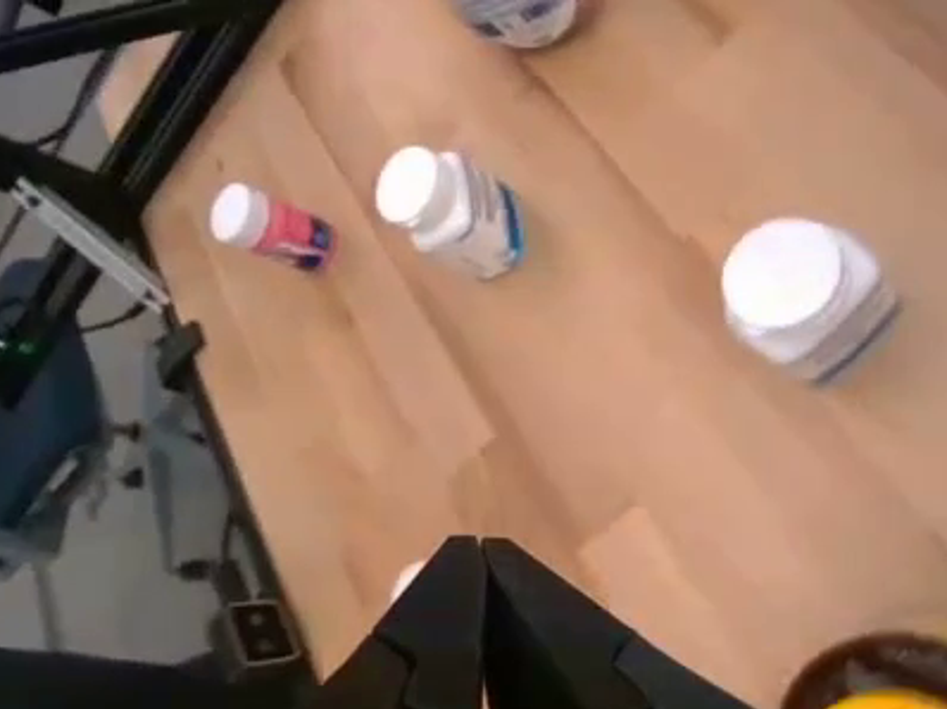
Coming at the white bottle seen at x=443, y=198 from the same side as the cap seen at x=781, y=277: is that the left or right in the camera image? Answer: right
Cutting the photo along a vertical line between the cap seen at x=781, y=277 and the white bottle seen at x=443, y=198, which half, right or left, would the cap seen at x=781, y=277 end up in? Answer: right
